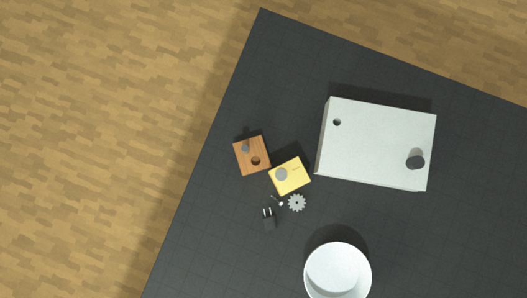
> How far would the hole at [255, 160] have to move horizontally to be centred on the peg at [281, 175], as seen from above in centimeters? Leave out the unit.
6.0
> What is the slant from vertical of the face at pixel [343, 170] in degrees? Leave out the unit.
90
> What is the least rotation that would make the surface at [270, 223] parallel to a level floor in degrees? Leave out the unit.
1
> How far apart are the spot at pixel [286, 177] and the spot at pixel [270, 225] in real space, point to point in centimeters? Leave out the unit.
11.5
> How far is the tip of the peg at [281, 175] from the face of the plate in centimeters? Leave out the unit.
0.7
